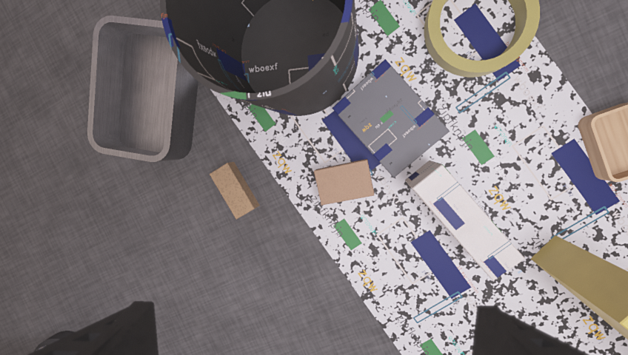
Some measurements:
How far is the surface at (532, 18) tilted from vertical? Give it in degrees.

90°

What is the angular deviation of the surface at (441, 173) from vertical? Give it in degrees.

90°

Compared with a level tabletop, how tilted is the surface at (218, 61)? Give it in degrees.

90°

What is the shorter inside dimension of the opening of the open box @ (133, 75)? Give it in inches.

3.4 in

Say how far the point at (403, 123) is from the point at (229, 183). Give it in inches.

7.8 in

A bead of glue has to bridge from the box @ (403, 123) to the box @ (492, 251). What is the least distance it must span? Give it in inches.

0.4 in

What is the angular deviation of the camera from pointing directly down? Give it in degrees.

11°

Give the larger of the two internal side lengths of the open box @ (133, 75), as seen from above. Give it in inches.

5.2 in

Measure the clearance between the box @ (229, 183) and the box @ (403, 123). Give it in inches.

5.1 in

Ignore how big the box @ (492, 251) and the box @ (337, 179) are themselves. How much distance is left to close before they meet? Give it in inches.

1.4 in

